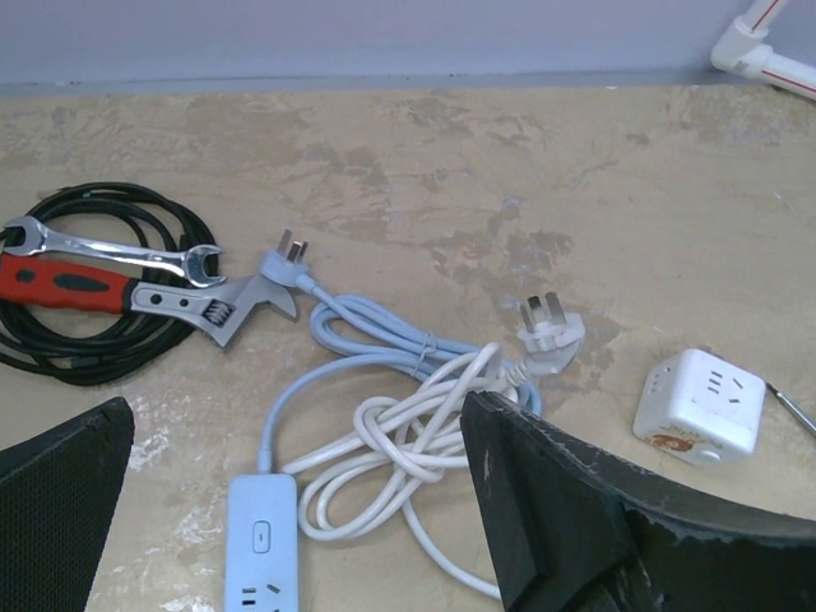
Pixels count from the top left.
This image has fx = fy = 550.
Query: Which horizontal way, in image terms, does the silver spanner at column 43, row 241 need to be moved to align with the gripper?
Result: right
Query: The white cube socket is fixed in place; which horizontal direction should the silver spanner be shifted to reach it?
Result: right
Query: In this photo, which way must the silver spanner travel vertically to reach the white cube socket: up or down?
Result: down
